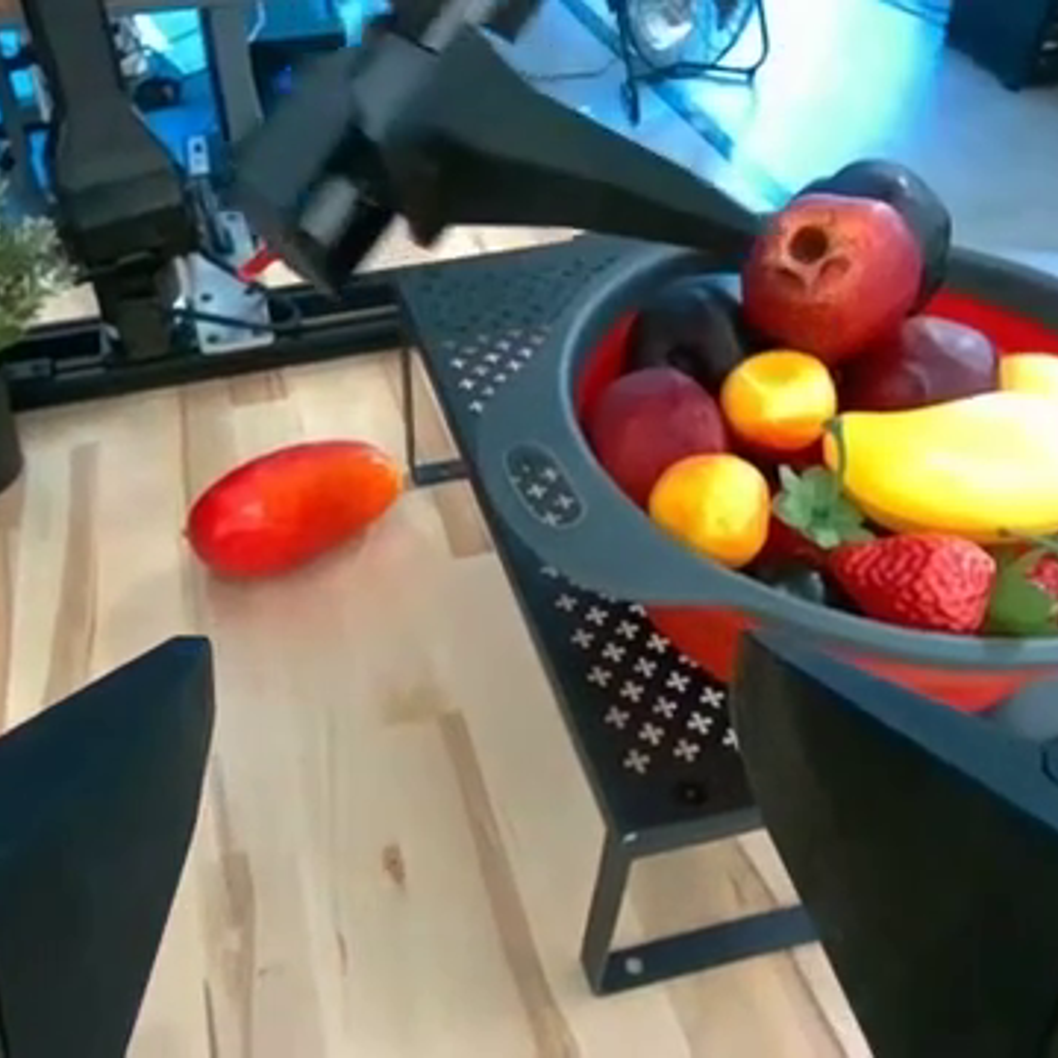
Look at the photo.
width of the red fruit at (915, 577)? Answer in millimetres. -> 21 mm
